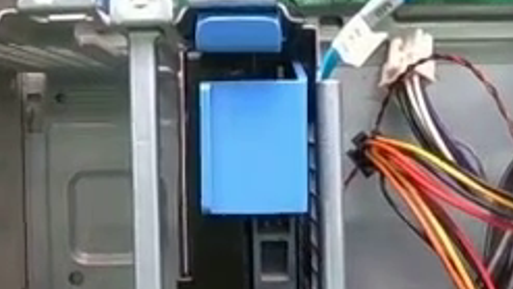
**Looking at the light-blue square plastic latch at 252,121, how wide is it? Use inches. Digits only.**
0.8

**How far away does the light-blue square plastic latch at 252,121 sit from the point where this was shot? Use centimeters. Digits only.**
16.1

